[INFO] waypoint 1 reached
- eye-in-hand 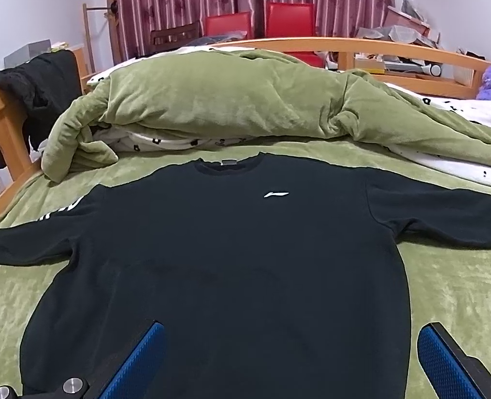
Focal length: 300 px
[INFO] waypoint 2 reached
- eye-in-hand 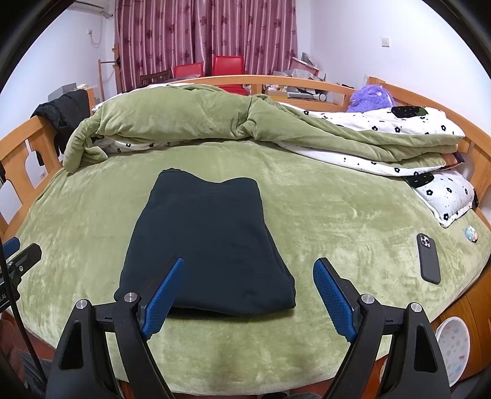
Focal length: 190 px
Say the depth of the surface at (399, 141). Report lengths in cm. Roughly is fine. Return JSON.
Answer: {"estimate_cm": 53}
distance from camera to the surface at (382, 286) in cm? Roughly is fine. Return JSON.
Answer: {"estimate_cm": 27}
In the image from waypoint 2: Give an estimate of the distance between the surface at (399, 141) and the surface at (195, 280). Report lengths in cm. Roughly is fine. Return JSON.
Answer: {"estimate_cm": 80}
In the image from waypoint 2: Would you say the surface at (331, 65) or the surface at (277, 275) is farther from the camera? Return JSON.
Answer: {"estimate": "surface at (331, 65)"}
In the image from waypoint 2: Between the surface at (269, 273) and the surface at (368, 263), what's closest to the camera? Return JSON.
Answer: {"estimate": "surface at (269, 273)"}
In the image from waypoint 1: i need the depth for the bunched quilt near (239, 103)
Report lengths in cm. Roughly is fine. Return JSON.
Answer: {"estimate_cm": 75}
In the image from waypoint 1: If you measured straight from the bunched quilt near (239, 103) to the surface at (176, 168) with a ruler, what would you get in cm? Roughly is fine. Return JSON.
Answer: {"estimate_cm": 23}
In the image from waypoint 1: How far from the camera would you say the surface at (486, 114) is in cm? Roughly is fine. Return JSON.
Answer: {"estimate_cm": 66}
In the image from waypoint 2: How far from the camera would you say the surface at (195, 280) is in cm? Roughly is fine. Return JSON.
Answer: {"estimate_cm": 26}
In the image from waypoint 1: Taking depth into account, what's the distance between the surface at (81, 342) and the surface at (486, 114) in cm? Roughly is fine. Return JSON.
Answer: {"estimate_cm": 110}
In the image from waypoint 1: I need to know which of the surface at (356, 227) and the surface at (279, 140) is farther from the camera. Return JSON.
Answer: {"estimate": "surface at (279, 140)"}
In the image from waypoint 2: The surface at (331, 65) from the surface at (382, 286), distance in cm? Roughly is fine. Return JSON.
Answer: {"estimate_cm": 217}
